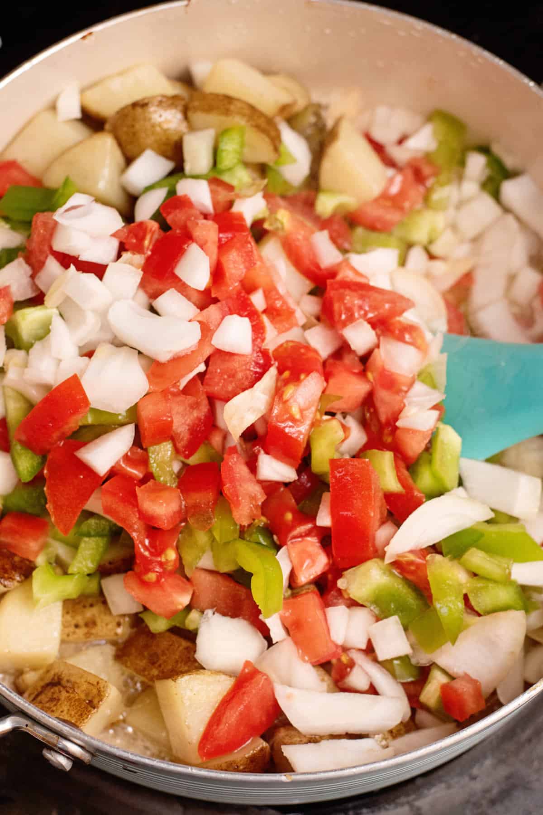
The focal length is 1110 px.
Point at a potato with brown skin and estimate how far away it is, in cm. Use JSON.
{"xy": [233, 117], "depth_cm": 43.7}
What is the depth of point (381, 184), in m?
0.470
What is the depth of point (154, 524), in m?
0.379
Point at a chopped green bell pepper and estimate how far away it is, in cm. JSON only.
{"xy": [383, 591], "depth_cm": 38.5}
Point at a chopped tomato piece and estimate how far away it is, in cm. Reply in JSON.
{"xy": [354, 510], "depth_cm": 38.0}
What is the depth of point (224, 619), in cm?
38.3
